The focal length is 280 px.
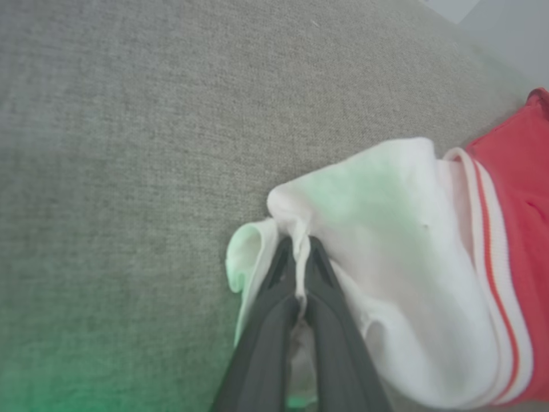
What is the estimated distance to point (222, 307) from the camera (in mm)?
83

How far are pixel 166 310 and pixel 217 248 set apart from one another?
0.021m

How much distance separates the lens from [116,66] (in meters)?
0.099

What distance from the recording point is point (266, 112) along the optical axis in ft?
0.361

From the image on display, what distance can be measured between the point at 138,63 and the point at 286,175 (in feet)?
0.214

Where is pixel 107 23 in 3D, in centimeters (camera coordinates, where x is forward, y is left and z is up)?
(10.5, 6.2, 6.7)

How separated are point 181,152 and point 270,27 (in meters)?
0.080

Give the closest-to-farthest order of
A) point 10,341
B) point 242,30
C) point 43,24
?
point 10,341 → point 43,24 → point 242,30

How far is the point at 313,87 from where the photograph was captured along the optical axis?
0.123 meters

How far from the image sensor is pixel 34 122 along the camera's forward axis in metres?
0.085

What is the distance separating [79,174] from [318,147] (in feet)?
0.261

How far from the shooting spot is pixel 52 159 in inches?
3.27

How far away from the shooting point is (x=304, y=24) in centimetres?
13.9

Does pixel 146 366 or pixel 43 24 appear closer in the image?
pixel 146 366

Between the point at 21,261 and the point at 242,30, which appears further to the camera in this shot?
the point at 242,30

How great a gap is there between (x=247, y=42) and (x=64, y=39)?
66mm

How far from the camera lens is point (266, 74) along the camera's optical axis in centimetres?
11.7

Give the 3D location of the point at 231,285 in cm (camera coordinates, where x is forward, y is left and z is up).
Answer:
(8.5, 1.2, -2.3)

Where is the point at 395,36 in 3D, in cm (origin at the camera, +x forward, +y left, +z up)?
(16.6, -7.6, 10.7)

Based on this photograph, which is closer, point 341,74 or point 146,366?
point 146,366

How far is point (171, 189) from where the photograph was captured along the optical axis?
8.9 centimetres

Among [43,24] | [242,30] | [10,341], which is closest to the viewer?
[10,341]

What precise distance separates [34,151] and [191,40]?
0.068m
